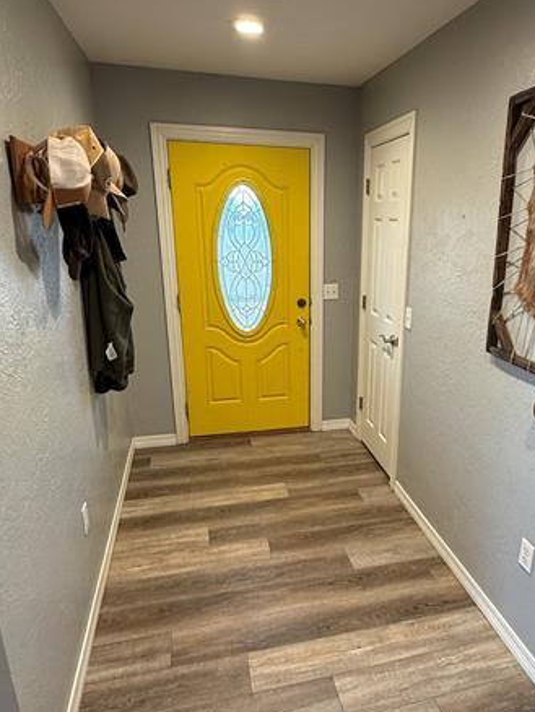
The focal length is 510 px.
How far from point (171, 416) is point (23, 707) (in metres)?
2.43

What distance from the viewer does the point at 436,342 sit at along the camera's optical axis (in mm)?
2339

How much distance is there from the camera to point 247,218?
346 centimetres

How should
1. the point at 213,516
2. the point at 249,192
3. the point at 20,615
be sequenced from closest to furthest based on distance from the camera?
1. the point at 20,615
2. the point at 213,516
3. the point at 249,192

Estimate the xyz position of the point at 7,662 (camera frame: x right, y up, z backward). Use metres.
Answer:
(-0.60, -0.72, -1.24)

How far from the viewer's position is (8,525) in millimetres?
1340

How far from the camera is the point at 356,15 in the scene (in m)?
2.12

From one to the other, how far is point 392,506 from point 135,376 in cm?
190

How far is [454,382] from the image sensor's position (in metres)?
2.17

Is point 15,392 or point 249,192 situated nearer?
point 15,392

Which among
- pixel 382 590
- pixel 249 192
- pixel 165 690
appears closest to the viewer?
pixel 165 690

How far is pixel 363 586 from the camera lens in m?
2.19

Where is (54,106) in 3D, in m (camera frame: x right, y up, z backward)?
(-0.80, 0.95, -2.15)

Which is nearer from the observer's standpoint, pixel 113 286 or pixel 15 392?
pixel 15 392

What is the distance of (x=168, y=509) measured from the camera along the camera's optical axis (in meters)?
2.89

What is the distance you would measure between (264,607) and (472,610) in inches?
34.6

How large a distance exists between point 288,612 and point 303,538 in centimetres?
51

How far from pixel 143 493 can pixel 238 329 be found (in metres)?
1.25

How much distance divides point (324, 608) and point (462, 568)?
651mm

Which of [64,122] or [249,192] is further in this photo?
[249,192]

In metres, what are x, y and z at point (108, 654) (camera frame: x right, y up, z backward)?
(-0.58, -1.12, -1.93)

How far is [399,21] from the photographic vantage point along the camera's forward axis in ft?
7.11

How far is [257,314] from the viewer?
362 centimetres
